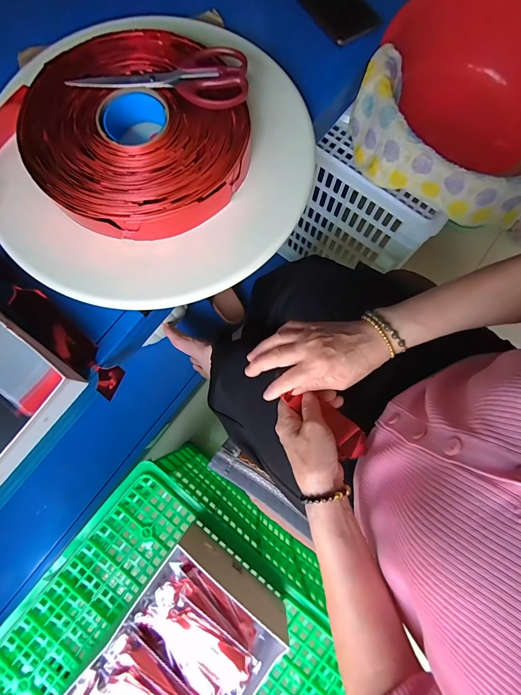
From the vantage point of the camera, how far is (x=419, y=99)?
58.4 cm

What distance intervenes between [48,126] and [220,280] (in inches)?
10.14

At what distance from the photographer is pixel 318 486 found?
1.041 ft

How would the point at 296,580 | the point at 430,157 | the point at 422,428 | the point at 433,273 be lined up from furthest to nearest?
the point at 433,273
the point at 296,580
the point at 430,157
the point at 422,428

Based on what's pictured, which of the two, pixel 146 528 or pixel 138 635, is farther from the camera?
pixel 146 528

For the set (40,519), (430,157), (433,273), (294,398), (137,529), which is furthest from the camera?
(433,273)

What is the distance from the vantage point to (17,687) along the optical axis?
1.732 ft

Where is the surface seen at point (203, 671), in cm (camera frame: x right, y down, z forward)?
(-7.7, 44.1, 46.1)

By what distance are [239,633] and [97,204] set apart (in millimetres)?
584

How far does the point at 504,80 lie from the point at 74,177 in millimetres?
692

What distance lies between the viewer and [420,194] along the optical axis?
0.518 metres

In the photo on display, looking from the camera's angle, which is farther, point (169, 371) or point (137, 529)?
point (169, 371)

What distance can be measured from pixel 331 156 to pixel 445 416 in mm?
507

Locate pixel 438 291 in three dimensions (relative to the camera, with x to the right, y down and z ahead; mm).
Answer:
(185, -58, 352)

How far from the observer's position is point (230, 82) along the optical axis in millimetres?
385

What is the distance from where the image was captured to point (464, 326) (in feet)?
1.124

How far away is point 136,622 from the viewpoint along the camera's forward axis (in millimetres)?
477

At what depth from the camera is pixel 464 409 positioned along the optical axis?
0.826 feet

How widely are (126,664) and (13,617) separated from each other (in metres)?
0.263

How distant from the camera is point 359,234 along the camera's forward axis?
0.691 metres

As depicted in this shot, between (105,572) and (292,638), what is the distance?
328 millimetres

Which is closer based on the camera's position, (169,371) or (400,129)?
(400,129)

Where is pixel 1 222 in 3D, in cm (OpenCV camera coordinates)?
(-30.6, -14.8, 40.0)
